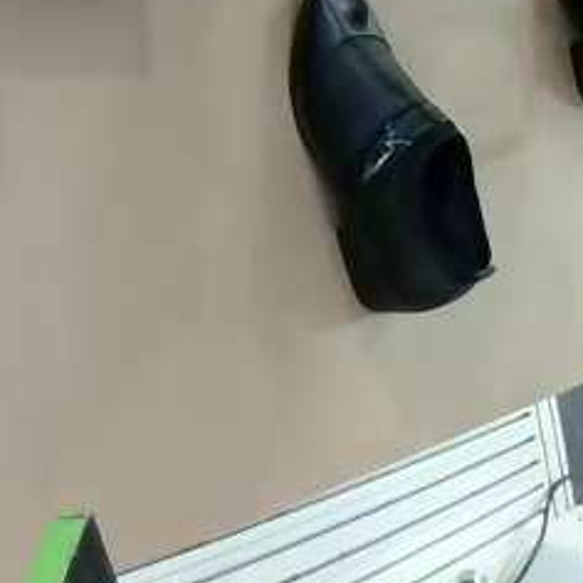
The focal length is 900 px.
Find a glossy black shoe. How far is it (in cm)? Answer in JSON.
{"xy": [394, 164], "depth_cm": 61.9}
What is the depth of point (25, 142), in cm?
50.2
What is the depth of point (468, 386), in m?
0.76
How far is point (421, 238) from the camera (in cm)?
62.5
